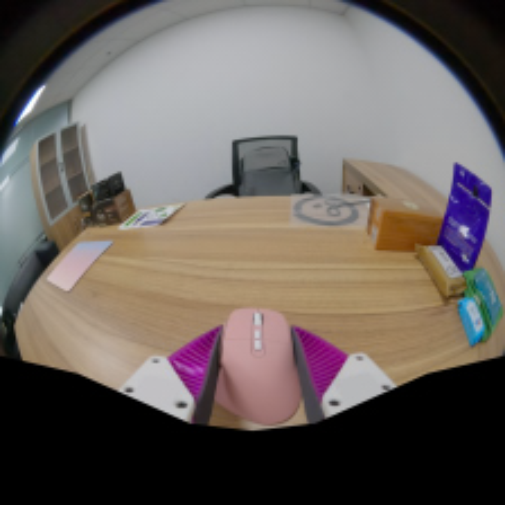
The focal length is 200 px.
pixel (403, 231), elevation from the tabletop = 40mm
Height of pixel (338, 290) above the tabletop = 0mm
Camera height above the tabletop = 188mm
